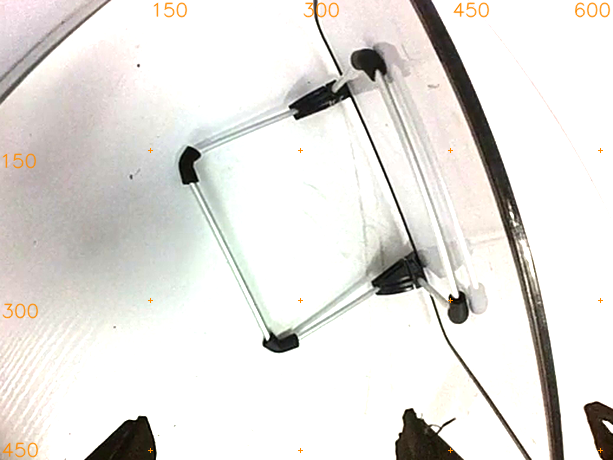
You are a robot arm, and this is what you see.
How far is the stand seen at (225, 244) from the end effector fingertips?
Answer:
0.198 metres
